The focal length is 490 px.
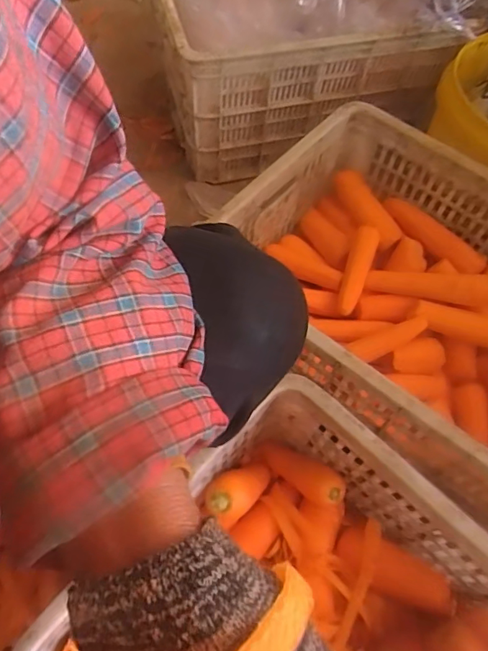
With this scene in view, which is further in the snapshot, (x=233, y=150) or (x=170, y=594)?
(x=233, y=150)

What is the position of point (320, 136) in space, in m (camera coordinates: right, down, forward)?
(0.095, -0.235, 0.607)

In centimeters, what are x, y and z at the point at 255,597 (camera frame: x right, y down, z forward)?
(0.4, 9.7, 17.5)

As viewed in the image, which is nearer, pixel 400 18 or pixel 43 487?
pixel 43 487

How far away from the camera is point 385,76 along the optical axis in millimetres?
762

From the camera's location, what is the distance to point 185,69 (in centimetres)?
69.2

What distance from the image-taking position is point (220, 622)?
0.168 m

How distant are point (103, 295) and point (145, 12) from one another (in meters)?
1.095

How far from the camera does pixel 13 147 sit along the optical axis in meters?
0.181

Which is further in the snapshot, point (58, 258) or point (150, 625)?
point (58, 258)

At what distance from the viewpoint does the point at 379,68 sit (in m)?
0.745

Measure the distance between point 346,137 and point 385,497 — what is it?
484 mm

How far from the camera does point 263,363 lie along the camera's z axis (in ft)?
0.979

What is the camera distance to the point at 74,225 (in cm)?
22.8

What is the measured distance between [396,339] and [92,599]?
0.512 meters

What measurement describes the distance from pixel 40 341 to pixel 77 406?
3.2cm

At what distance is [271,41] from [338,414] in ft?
1.737

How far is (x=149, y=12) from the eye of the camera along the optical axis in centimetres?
106.4

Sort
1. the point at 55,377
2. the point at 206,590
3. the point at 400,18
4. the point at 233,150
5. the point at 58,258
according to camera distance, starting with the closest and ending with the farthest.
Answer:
the point at 206,590 → the point at 55,377 → the point at 58,258 → the point at 400,18 → the point at 233,150

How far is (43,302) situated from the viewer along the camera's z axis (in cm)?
21.9

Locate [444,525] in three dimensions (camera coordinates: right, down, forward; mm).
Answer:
(180, 179, 438)

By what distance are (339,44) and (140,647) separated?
75.3 cm

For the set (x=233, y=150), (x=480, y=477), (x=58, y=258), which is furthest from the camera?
(x=233, y=150)
